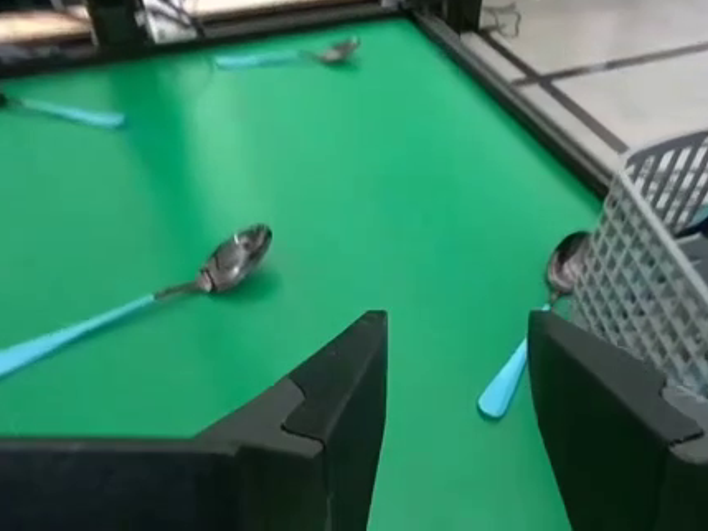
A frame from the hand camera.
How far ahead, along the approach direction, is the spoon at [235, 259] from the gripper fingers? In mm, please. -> 255 mm
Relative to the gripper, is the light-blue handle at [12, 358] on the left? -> yep
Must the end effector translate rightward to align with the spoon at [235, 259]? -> nope
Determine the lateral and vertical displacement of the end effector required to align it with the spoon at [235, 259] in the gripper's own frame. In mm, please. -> left by 135 mm, down by 93 mm
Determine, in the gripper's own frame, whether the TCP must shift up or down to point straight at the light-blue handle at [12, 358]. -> down
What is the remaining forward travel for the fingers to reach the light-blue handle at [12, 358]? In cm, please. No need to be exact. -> 19 cm
